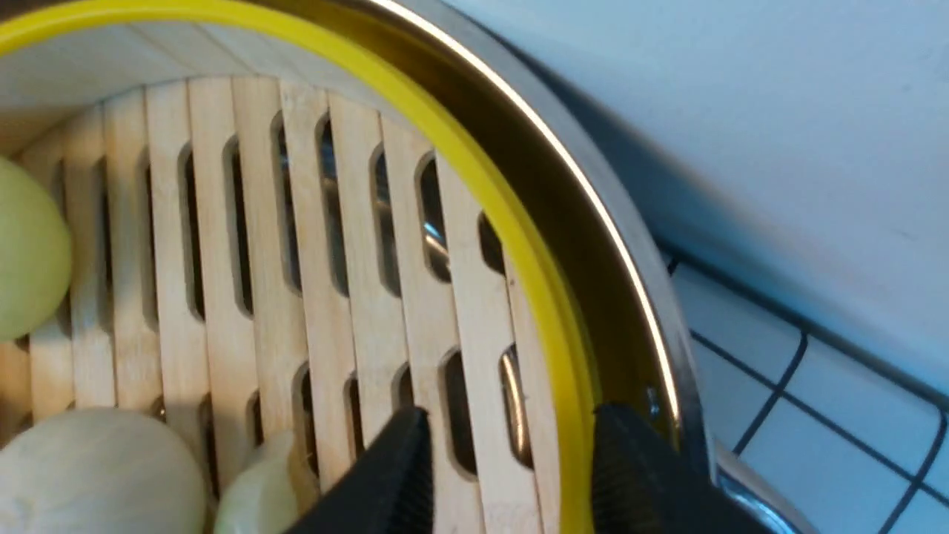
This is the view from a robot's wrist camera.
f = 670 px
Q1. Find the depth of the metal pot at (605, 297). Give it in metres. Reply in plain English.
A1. That's 0.149 meters.

